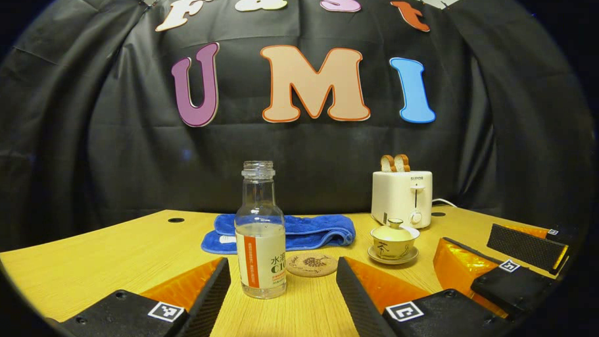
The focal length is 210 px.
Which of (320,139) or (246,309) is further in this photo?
(320,139)

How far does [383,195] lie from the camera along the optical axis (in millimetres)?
540

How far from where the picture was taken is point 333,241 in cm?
44.2

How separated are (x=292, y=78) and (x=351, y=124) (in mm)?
262

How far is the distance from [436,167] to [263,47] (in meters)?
0.80

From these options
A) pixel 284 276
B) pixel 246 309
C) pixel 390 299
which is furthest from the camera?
pixel 284 276

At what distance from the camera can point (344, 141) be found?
27.12 inches

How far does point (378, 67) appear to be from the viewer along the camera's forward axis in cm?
65.6

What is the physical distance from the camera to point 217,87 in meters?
0.66

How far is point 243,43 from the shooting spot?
645 mm

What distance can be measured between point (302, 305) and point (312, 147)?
546 millimetres

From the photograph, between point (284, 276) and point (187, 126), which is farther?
point (187, 126)

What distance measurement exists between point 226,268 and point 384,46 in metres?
0.91

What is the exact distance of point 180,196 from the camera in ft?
2.33

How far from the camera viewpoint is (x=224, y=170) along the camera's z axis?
27.73 inches

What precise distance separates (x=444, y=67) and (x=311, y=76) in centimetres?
62.5

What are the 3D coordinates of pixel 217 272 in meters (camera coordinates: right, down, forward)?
(-0.053, 0.079, 0.116)

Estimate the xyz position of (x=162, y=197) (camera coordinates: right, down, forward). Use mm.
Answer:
(-541, 133, 702)

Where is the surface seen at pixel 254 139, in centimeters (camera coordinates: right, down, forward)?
(-15.1, -11.1, 68.4)

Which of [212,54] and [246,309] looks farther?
[212,54]

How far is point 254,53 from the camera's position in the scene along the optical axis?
648 millimetres

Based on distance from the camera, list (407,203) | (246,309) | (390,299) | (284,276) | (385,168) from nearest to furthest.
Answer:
(390,299), (246,309), (284,276), (407,203), (385,168)

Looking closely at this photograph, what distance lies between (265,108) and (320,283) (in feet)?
1.95
